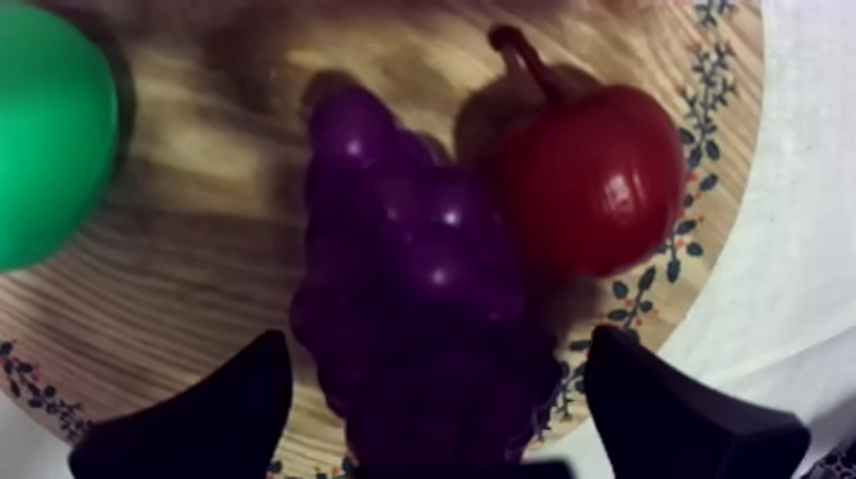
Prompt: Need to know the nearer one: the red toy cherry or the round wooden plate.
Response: the red toy cherry

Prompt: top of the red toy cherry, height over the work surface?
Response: 5.0 centimetres

